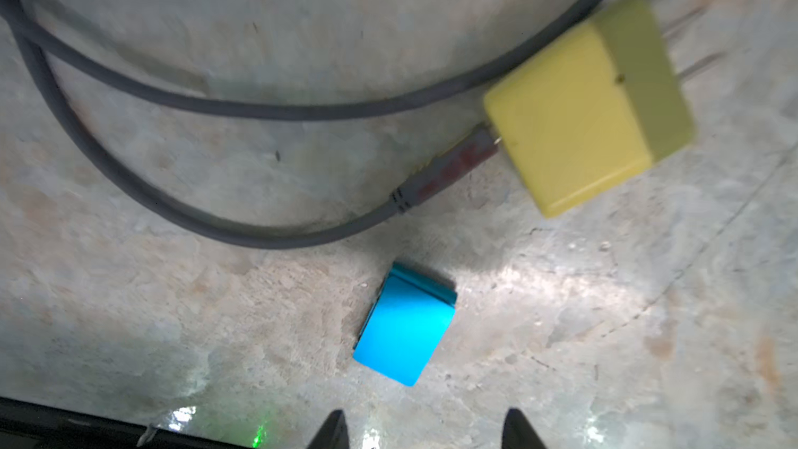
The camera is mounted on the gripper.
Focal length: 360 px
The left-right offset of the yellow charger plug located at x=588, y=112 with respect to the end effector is 44 mm to the right.
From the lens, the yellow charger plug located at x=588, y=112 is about 96 mm away.
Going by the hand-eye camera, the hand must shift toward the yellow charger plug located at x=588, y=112 up.
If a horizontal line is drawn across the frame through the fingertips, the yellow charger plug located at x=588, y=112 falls above it.
